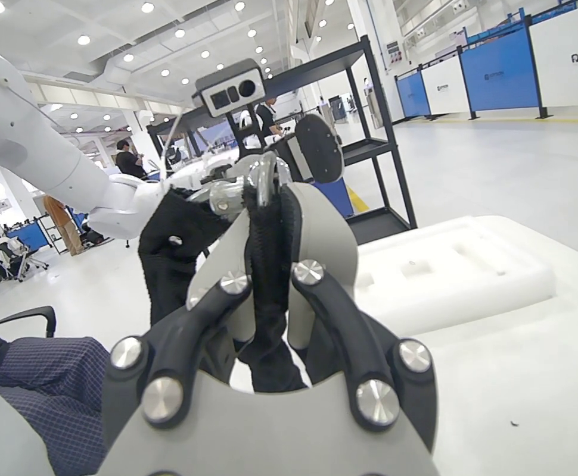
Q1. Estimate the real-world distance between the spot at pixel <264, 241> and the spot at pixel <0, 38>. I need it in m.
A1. I get 6.90m.

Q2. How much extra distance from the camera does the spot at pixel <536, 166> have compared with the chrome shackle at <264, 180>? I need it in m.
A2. The gap is 1.98m.

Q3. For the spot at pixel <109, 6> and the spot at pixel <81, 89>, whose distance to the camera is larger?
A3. My answer is the spot at pixel <81, 89>.

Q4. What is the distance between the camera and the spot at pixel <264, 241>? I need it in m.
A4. 0.10m, roughly.

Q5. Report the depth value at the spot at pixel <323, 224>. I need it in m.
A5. Roughly 0.09m.

